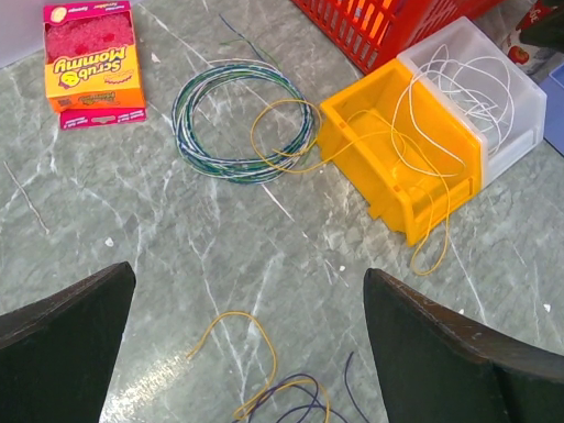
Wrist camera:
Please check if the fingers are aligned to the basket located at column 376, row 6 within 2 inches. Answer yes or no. No
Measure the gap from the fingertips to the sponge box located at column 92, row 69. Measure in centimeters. 44
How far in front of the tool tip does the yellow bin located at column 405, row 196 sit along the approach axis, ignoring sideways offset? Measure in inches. 9
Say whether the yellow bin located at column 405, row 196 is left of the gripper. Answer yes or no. No
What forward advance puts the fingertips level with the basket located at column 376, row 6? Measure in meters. 0.41
